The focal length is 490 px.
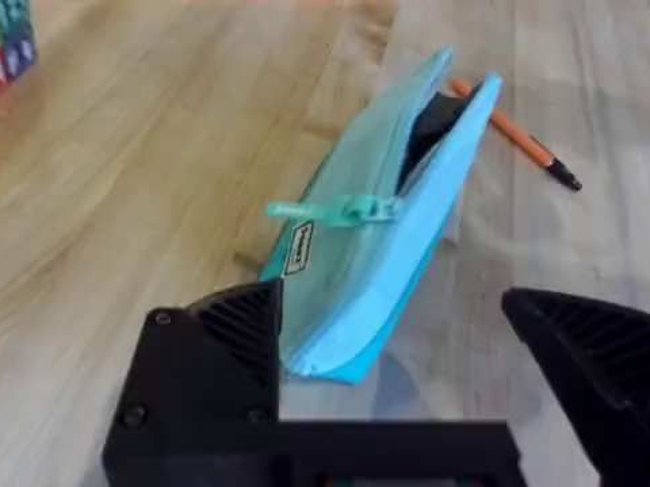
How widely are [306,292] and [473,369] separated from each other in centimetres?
13.8

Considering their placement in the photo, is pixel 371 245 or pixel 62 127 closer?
pixel 371 245

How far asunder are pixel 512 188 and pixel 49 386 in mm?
363

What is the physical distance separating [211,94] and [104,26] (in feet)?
0.31

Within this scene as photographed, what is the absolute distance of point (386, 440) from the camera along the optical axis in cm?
9.7

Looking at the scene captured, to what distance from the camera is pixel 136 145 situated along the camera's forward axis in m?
0.31

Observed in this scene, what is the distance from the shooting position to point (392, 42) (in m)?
0.47

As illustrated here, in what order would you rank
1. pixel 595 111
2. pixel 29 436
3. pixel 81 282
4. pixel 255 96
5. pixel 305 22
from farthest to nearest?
pixel 595 111 > pixel 305 22 > pixel 255 96 > pixel 81 282 > pixel 29 436

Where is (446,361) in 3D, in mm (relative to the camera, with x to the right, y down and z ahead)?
(74, 73, 310)

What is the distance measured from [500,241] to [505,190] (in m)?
0.06

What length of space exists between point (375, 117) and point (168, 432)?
8.12 inches

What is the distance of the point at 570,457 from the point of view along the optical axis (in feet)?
1.00

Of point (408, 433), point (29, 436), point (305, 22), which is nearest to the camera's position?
point (408, 433)

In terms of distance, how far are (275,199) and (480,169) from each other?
7.33 inches

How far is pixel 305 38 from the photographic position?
42.8 centimetres

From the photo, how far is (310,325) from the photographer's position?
0.23 m

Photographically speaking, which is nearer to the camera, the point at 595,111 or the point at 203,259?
the point at 203,259

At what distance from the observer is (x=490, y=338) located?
33.1 cm

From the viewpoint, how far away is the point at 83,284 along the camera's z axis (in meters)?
0.25

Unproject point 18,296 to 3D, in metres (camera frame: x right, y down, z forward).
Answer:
(-0.156, 0.027, 0.239)

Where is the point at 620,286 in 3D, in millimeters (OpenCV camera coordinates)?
(229, 33, 403)

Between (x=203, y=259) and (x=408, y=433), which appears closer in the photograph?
(x=408, y=433)

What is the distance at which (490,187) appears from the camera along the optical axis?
411 millimetres
